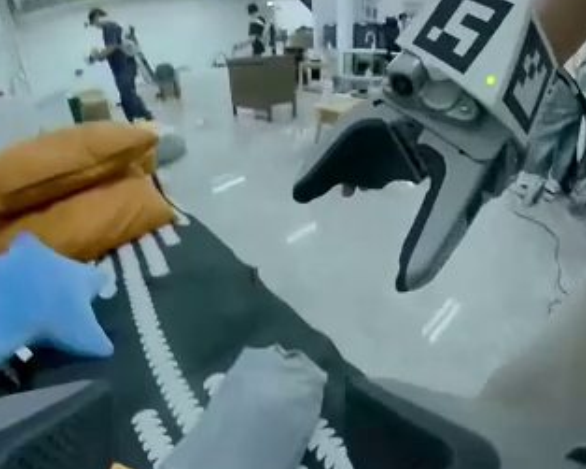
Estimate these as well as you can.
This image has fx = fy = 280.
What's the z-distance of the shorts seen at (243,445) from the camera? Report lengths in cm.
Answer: About 34.4 centimetres from the camera.
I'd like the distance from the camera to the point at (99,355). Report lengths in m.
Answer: That's 0.424 metres.
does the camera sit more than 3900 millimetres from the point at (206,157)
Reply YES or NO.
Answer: NO.
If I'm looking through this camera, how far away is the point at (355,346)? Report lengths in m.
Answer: About 1.022 metres from the camera.
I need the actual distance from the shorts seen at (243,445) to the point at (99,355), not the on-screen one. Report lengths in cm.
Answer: My estimate is 31.6 centimetres.
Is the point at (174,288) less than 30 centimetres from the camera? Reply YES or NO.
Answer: NO.
